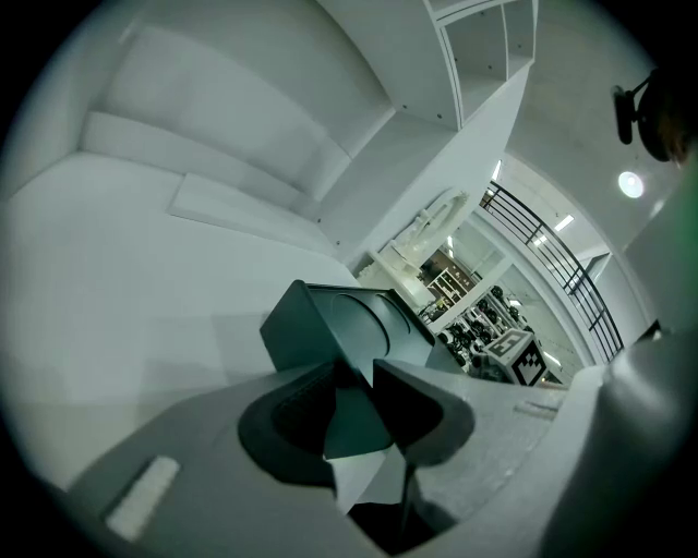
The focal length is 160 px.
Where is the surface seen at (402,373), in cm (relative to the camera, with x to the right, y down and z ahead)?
(2.8, 4.8, 7.7)

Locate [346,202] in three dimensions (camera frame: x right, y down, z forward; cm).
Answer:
(-1.1, -25.0, 48.9)

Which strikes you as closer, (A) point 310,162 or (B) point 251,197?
(B) point 251,197

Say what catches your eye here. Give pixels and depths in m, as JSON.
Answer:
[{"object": "box", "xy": [350, 322], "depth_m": 0.147}]

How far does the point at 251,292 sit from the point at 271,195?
14.00 inches

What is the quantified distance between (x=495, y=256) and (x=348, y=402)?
13.322 feet

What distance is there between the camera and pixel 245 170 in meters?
0.323

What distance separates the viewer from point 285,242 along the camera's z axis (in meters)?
0.334

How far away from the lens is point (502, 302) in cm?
264.8

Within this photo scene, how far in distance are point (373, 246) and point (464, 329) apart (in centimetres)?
320.3

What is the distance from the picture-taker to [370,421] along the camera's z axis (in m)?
0.089

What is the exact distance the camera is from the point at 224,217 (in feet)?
0.745

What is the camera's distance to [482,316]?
9.360 feet

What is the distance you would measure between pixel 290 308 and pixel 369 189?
1.454 feet

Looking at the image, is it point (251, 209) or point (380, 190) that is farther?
point (380, 190)

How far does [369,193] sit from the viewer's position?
0.443m

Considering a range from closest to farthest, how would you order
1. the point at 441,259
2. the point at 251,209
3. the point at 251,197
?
1. the point at 251,209
2. the point at 251,197
3. the point at 441,259

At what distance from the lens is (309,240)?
409 millimetres
